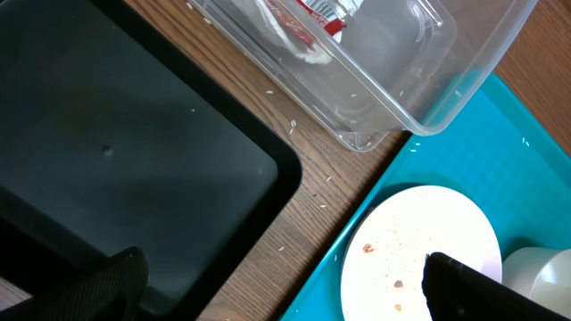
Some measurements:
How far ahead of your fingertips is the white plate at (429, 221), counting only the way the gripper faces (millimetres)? 171 millimeters
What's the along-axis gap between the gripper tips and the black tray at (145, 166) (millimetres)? 142 millimeters
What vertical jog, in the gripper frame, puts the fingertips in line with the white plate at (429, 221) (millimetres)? down: 116 millimeters
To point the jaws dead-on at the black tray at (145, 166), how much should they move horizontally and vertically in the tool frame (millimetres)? left: 116 millimeters / down: 37 millimeters
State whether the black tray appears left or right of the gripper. left
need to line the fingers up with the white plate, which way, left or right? right
